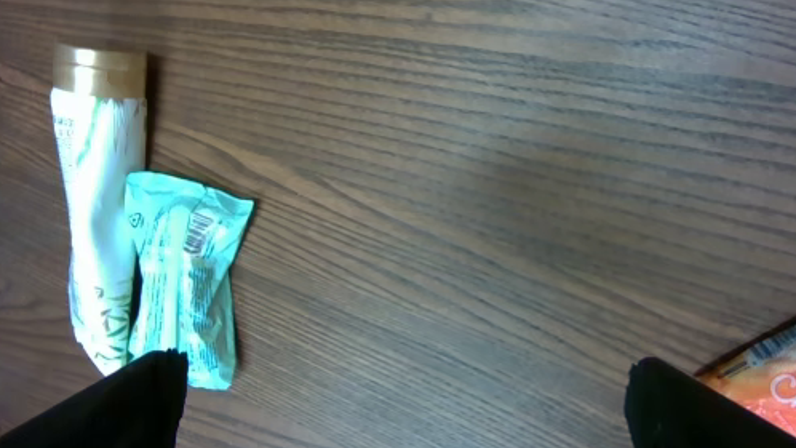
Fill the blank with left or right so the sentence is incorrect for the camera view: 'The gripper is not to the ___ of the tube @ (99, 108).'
right
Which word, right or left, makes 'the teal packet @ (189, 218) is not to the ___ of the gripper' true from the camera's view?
right
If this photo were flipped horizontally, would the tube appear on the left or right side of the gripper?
right
